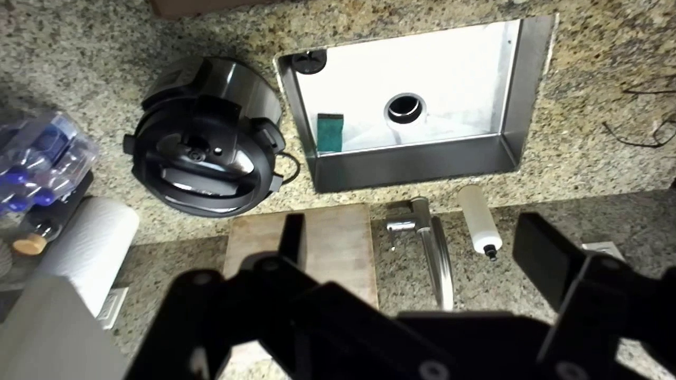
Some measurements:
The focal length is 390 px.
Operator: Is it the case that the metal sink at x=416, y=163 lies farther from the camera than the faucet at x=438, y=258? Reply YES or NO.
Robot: YES.
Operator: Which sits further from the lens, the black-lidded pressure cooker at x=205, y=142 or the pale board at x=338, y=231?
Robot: The pale board is further.
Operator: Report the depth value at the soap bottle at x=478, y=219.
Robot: 37.2 in or so.
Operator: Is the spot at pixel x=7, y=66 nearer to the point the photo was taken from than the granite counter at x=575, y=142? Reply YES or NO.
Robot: YES.
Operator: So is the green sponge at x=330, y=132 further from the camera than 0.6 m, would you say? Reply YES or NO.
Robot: YES.
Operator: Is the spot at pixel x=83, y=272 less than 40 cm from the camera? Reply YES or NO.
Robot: NO.
